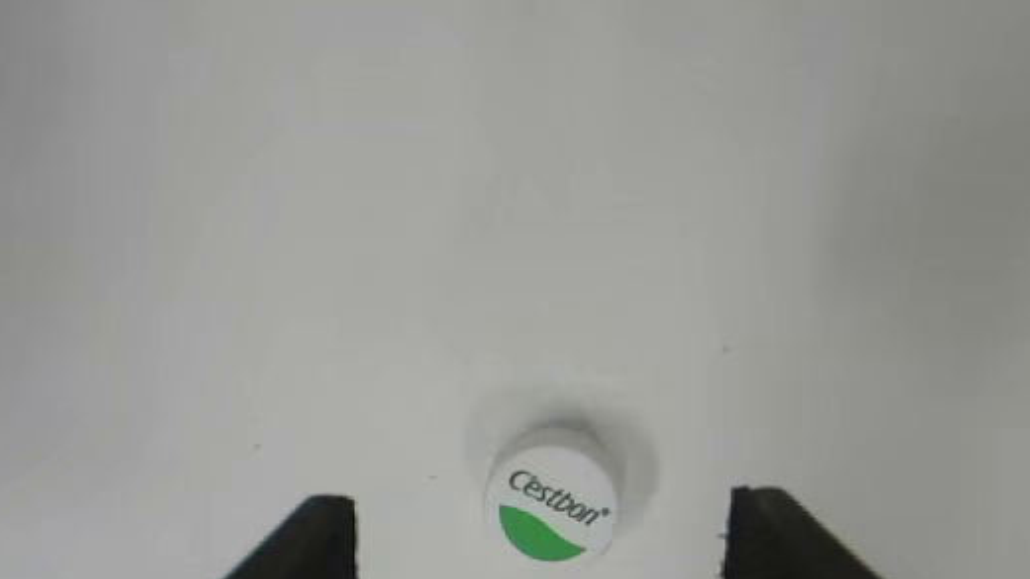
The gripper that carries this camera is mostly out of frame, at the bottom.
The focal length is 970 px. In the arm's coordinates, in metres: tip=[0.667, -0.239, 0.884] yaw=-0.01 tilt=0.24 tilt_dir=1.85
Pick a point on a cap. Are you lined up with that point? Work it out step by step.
Cap: pixel (553, 500)
Going straight down, the gripper lands at: (559, 445)
Error right in the image ≈ -0.001 m
Error up in the image ≈ -0.011 m
Image right, in the arm's axes = (cos(yaw), sin(yaw)) = (cos(-0.01), sin(-0.01)) = (1.000, -0.010)
Image up, in the arm's axes = (-sin(yaw), cos(yaw)) = (0.010, 1.000)
Move = error right · image right + error up · image up = -0.001 · (1.000, -0.010) + (-0.011) · (0.010, 1.000) = (-0.001, -0.011) m
New position = tip + move = (0.667, -0.239) + (-0.001, -0.011) = (0.666, -0.250) m
Length of the move = √((-0.001)² + (-0.011)²) = 0.011 m
Lined up (within 0.02 m)? 0.011 < 0.02, so yes
